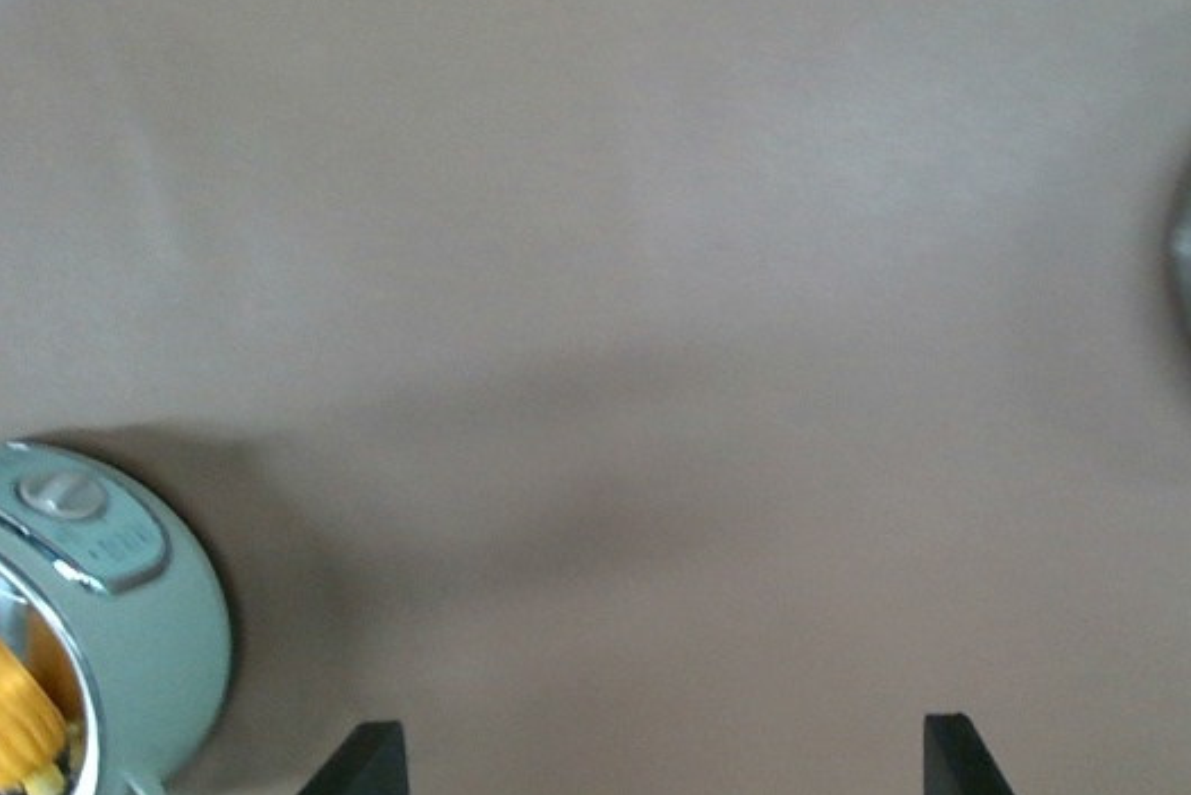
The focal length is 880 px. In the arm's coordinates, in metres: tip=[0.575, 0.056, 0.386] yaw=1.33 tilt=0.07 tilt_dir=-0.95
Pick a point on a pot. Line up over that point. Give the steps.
Pot: pixel (134, 635)
Going straight down, the gripper lands at: (731, 404)
Gap right in the picture ≈ -0.322 m
Gap up in the picture ≈ -0.106 m
Picture right, in the arm's axes = (cos(yaw), sin(yaw)) = (cos(1.33), sin(1.33)) = (0.238, 0.971)
Picture up, in the arm's axes = (-sin(yaw), cos(yaw)) = (-0.971, 0.238)
Move = gap right × picture right + gap up × picture up = -0.322 × (0.238, 0.971) + (-0.106) × (-0.971, 0.238) = (0.026, -0.338) m
New position = tip + move = (0.575, 0.056) + (0.026, -0.338) = (0.601, -0.282) m
Length of the move = √(0.026² + (-0.338)²) = 0.339 m
Lined up before the move (within 0.02 m)? 0.339 ≥ 0.02, so no
